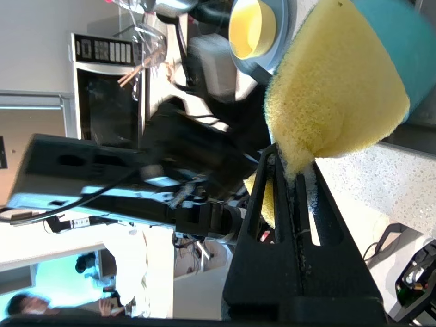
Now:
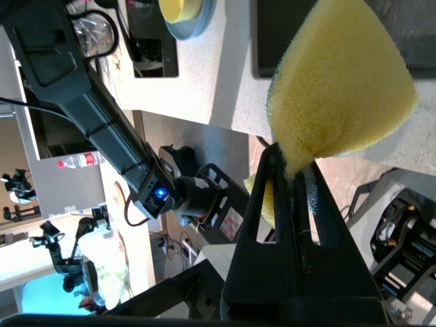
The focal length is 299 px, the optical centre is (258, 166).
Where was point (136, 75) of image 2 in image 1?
[187, 91]
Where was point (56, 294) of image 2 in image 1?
[68, 274]
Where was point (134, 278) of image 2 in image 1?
[152, 279]
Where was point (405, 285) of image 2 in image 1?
out of view
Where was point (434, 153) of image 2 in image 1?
out of view
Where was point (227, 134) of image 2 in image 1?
hidden
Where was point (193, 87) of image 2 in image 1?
hidden
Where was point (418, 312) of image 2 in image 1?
out of view
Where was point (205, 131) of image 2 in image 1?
hidden
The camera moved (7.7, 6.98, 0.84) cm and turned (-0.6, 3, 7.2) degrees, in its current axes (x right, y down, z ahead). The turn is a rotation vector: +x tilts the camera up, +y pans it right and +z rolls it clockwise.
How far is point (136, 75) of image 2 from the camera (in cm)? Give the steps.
Same point in image 1: (187, 91)
Lens distortion: small
Corrected for the turn = (187, 91) rotated by (0.6, -3, -7.2) degrees = (161, 97)
Disparity in x = 161 - 136 = 25 px
Pixels from centre = 161 - 258 = -97 px
Depth = (focal length * move right - pixels from centre * move ahead) / disparity = (299 * 7.7 - (-97) * 0.84) / 25 = (2302.3 - (-81.48)) / 25 = 2383.78 / 25 = 95.4 cm
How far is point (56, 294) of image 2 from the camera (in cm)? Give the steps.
Same point in image 1: (68, 274)
Lens distortion: small
Corrected for the turn = (68, 274) rotated by (0.6, -3, -7.2) degrees = (62, 299)
Disparity in x = 62 - 56 = 6 px, too small to triangulate
Depth ≈ 425.6 cm
